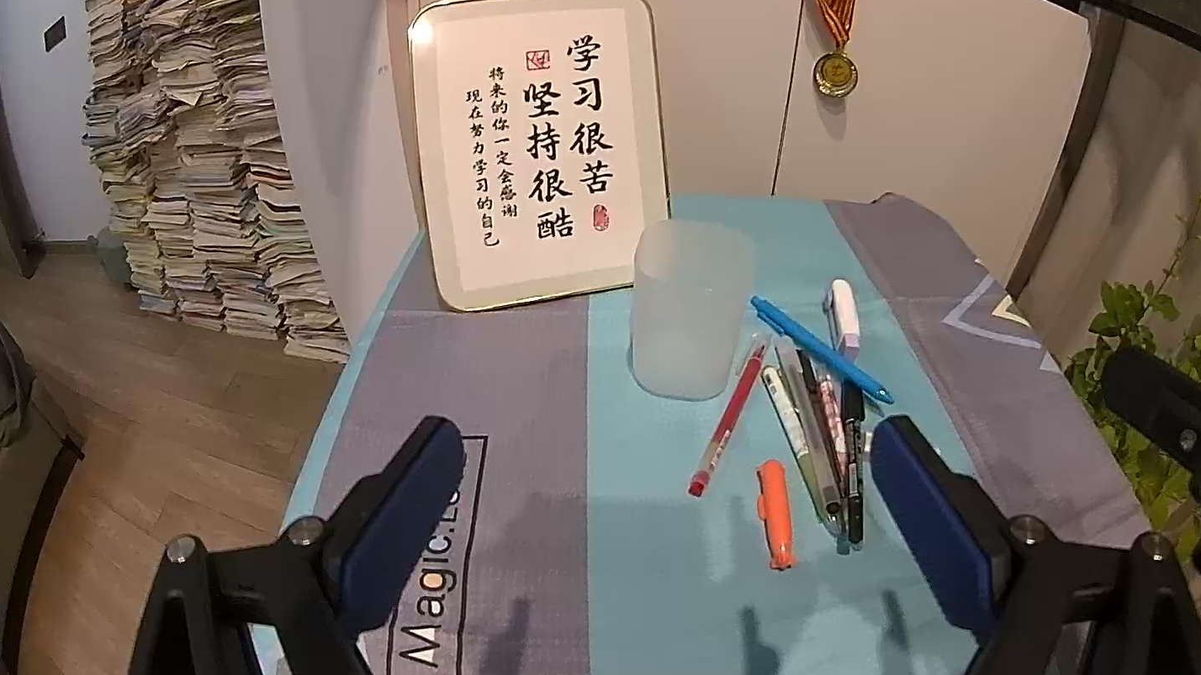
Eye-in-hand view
> If the robot must push one through a tight opening, which is the riskier choice, the framed calligraphy board seen at (537, 109) or the frosted cup?
The framed calligraphy board.
> When sorting by increasing size, is it an error if the frosted cup comes later than the framed calligraphy board seen at (537, 109)?
Yes.
> If the picture were flipped upside down, would the medal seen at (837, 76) be above the frosted cup?
No.
